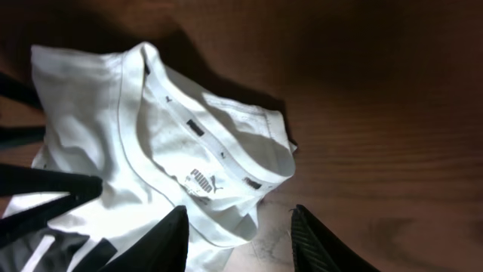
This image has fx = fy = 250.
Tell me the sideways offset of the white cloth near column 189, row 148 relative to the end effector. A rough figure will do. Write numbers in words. Left: four centimetres.
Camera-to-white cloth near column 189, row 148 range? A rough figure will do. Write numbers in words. Seventeen centimetres.
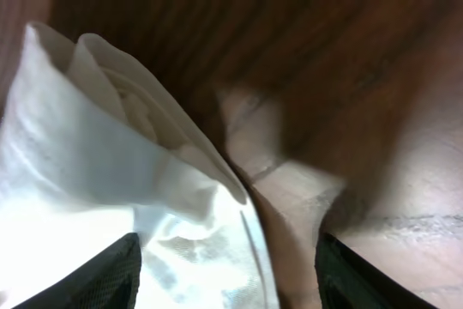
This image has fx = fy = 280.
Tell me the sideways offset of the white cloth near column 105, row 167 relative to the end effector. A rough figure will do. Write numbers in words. Left: four centimetres.
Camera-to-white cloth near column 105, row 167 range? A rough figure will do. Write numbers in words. Eight centimetres.
